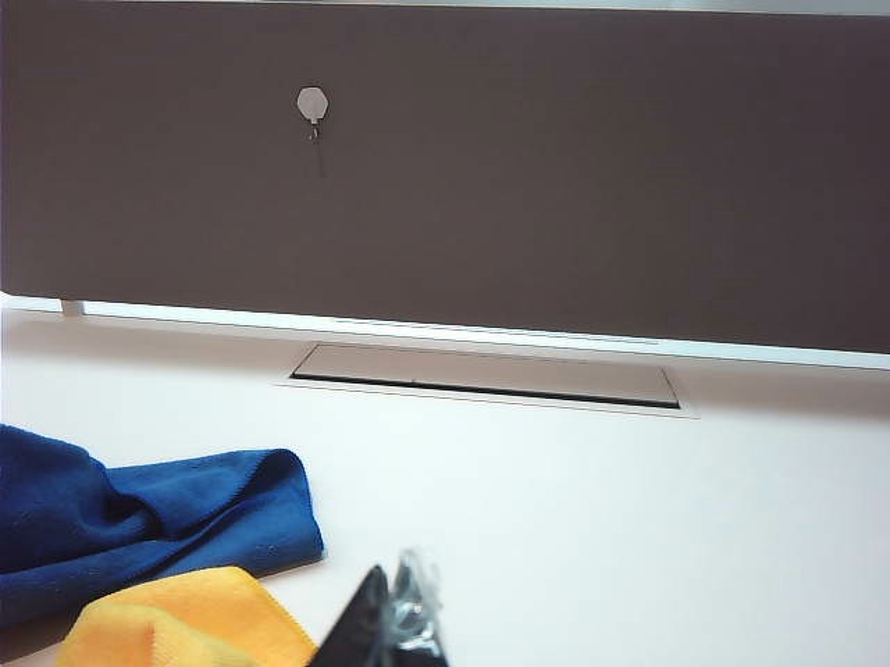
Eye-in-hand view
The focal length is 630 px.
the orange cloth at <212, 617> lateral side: Left.
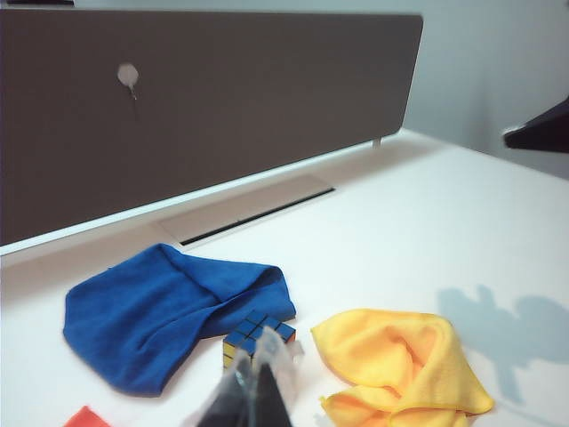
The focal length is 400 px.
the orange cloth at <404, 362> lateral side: Right.
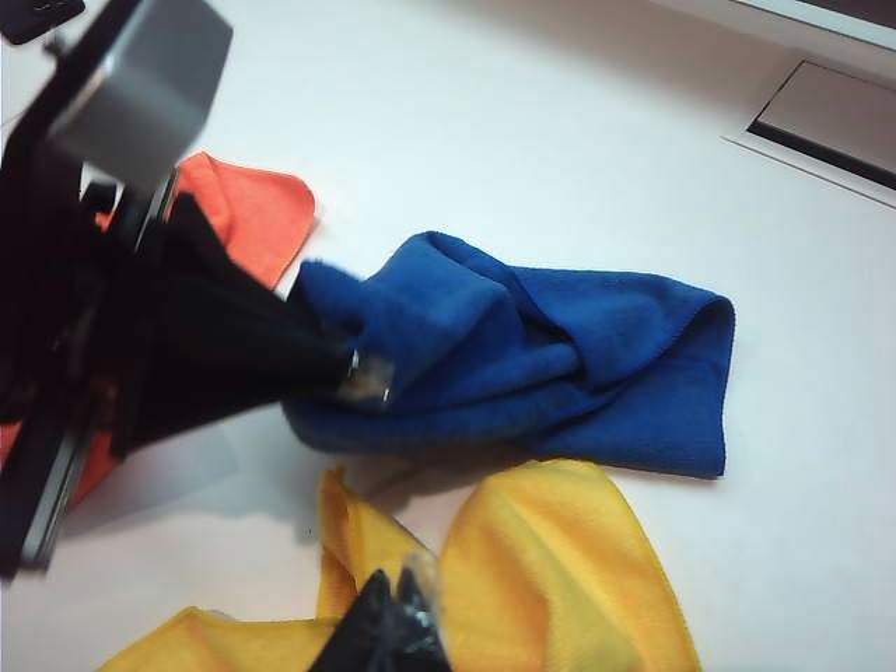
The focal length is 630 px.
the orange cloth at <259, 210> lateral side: Left.
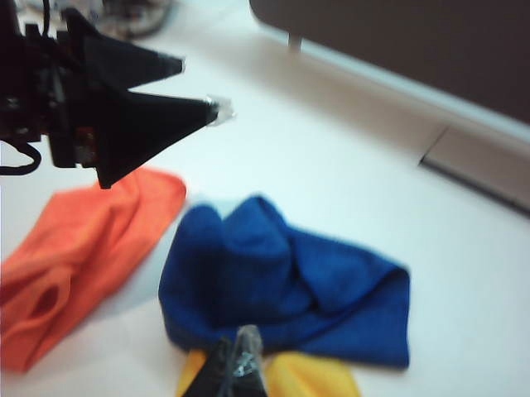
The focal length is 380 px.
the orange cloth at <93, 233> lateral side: Left.
